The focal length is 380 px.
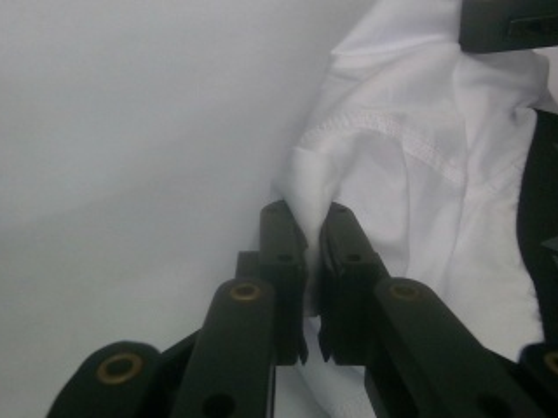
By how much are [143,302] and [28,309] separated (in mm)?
38

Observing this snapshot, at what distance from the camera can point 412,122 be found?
0.163m

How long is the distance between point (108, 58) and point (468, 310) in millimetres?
206

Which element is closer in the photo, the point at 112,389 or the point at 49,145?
the point at 112,389

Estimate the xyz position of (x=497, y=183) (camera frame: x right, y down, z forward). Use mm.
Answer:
(118, -14, 207)

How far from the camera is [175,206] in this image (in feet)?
0.515

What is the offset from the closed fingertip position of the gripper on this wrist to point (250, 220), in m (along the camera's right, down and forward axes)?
(-0.019, -0.003, 0.051)

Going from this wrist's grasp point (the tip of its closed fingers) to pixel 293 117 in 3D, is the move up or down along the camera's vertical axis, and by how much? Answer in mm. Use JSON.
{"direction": "up", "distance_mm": 54}

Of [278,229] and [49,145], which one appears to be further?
[49,145]

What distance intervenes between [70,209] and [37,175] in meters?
0.020

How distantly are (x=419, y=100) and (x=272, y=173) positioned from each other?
0.238 ft

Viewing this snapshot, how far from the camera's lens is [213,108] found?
18.0cm

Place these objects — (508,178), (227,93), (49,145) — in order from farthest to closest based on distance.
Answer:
(508,178)
(227,93)
(49,145)

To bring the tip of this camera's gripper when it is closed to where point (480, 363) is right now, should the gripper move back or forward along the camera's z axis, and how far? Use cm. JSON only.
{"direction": "back", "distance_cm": 5.9}

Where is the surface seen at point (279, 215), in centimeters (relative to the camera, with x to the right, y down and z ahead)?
(0.0, 0.2, 10.4)

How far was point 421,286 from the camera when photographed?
0.240ft

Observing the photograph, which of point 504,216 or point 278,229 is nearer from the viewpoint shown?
point 278,229

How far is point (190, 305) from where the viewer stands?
0.144 m

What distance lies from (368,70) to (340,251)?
0.116 m

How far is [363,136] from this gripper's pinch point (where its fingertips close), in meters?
0.049

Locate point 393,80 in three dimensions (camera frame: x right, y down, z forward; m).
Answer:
(0.049, -0.055, 0.164)

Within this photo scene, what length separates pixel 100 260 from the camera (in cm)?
14.0

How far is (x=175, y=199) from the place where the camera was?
0.158 m

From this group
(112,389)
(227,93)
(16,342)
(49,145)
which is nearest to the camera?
(112,389)

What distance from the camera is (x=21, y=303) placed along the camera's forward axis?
0.127 metres

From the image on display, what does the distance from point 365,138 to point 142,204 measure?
9.2 cm

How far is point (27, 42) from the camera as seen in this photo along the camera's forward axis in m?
0.164
